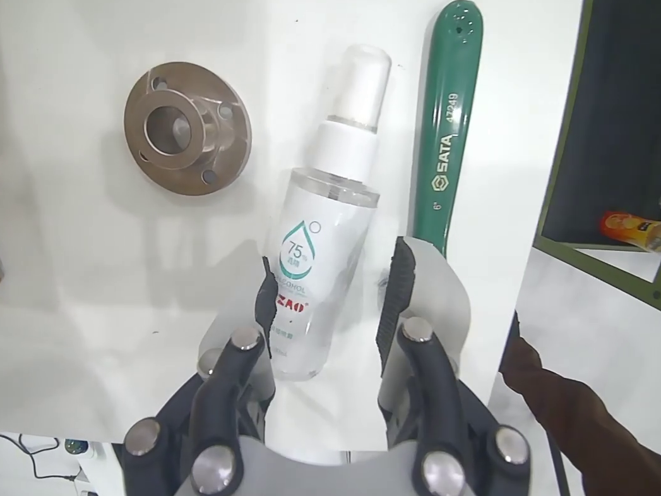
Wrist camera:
Input: Which way does the bottle at 319,233 slide in the picture if it's pulled away from the green handle, right or left?
Output: left
Input: To list the green handle ahead of the bottle at 319,233 when naming things across the image from one edge to the other, which edge, right or left, do you begin at?
Output: right
Input: With y measured downward from the top of the image, whose center has the higher y number, the green handle or the bottle at 319,233?
Output: the bottle
